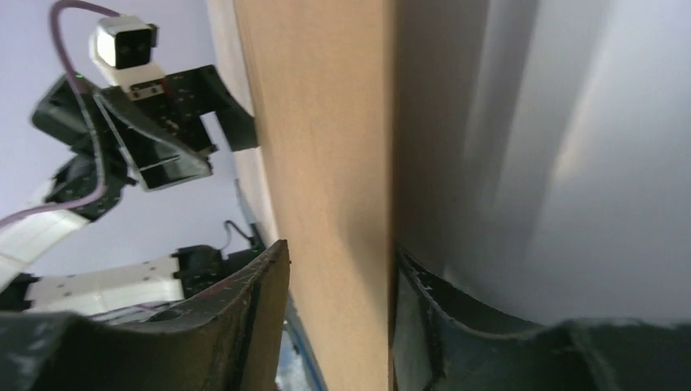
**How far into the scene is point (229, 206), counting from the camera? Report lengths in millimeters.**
912

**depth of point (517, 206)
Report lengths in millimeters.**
105

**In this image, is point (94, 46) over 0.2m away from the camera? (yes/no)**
yes

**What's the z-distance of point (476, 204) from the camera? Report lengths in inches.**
4.8

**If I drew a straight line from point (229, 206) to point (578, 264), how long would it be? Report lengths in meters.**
0.898

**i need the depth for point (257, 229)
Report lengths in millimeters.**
712

